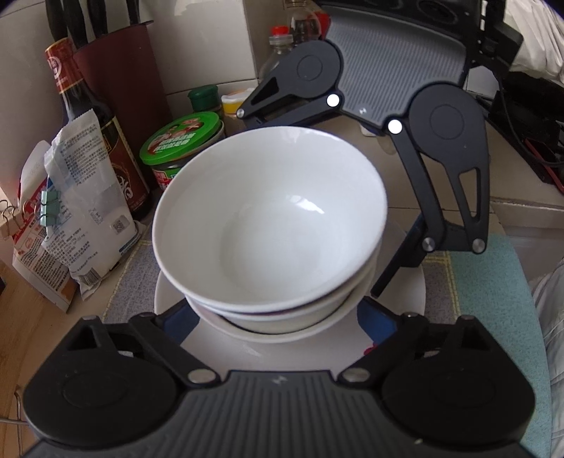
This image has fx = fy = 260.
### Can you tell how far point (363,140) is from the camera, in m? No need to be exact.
0.37

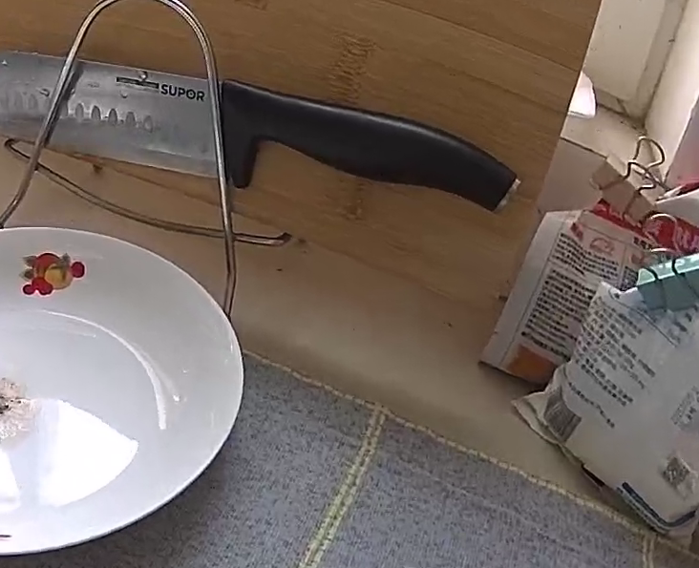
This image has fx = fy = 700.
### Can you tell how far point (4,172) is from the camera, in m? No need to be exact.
0.42

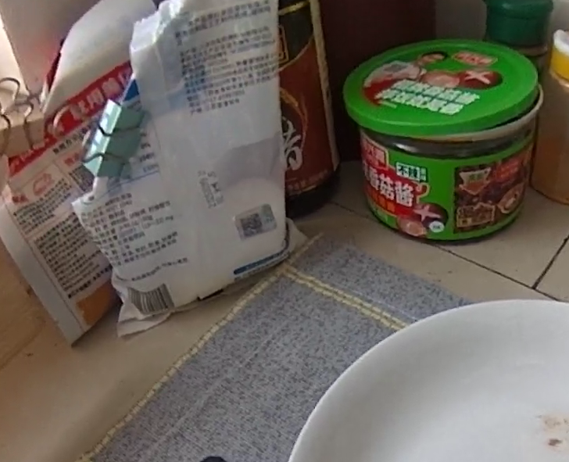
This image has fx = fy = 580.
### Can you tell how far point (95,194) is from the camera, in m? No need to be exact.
0.26

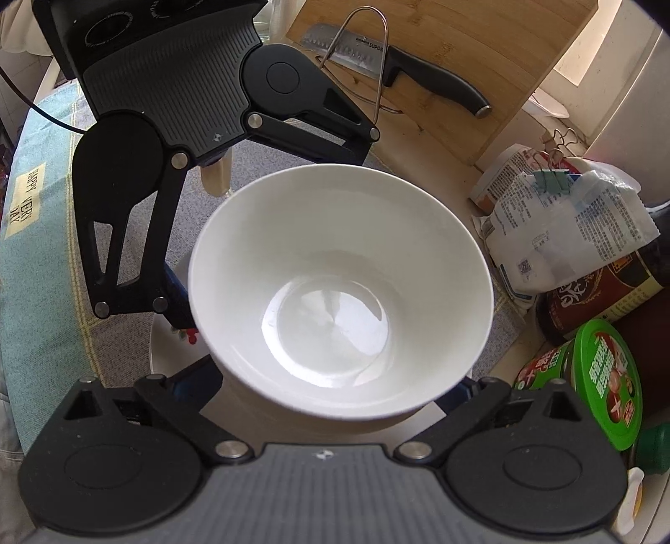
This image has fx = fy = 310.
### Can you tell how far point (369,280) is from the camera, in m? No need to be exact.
0.14

